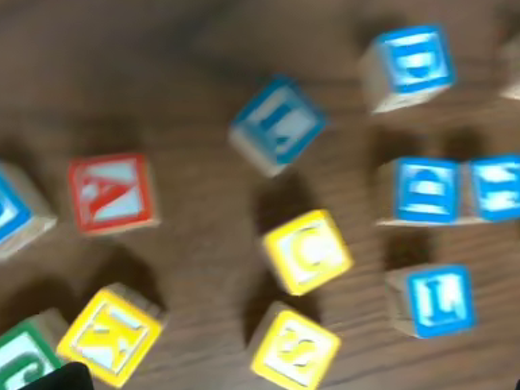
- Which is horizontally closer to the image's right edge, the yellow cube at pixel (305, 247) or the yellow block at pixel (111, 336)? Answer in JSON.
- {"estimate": "the yellow cube"}
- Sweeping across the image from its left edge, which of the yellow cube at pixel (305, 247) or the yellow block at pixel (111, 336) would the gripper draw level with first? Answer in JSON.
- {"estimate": "the yellow block"}
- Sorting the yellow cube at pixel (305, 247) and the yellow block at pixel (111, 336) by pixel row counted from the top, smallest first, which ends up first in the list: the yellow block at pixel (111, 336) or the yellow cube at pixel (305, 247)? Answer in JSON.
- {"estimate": "the yellow cube"}
